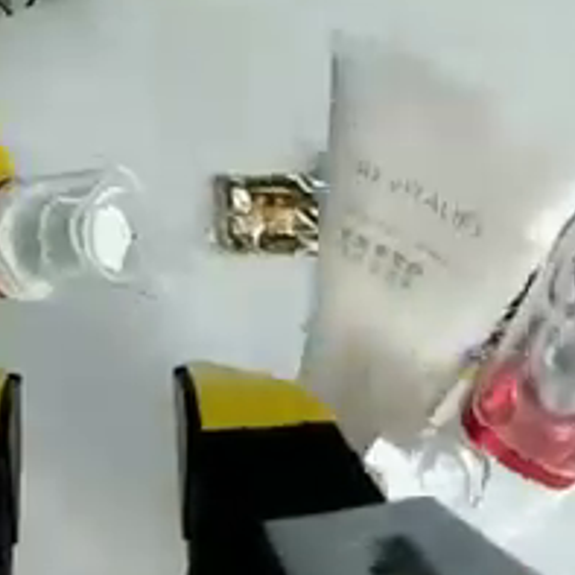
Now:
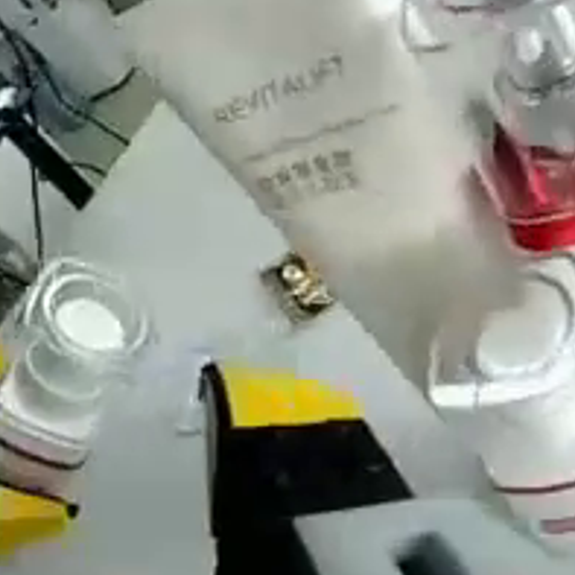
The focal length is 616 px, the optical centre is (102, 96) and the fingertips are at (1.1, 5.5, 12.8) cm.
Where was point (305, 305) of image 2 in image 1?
[234, 234]
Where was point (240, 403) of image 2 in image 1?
[210, 407]
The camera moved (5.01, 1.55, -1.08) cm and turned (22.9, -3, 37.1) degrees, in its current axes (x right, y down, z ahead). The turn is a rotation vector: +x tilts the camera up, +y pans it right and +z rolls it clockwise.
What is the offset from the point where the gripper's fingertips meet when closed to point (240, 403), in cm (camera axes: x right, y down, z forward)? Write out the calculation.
Match in image 1: (210, 407)
Lens distortion: too large to triangulate
Depth by eye ≈ 9.1 cm
Right of the camera ≈ 2.3 cm
Down from the camera ≈ 5.1 cm
From the fingertips = (right, down, depth) - fingertips = (2.3, 5.1, 9.1) - (1.1, 5.5, 12.8) = (1.2, -0.4, -3.7) cm
Between the fingers? maybe
